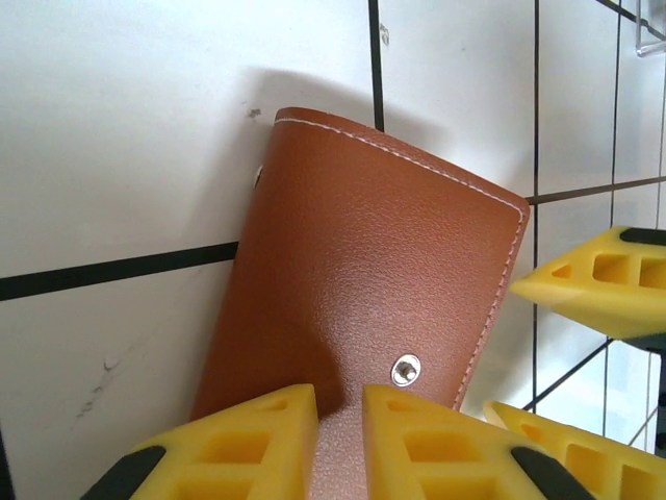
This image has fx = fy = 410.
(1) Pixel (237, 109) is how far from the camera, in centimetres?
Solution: 9.4 cm or so.
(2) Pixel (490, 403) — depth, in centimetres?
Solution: The depth is 13.7 cm.
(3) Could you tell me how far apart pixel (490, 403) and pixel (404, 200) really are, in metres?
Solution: That's roughly 0.084 m.
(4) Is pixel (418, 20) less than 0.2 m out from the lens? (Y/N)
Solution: Y
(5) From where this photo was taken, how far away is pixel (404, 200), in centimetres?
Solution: That's 9.5 cm.
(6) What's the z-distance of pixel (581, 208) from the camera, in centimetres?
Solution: Its depth is about 22.1 cm.
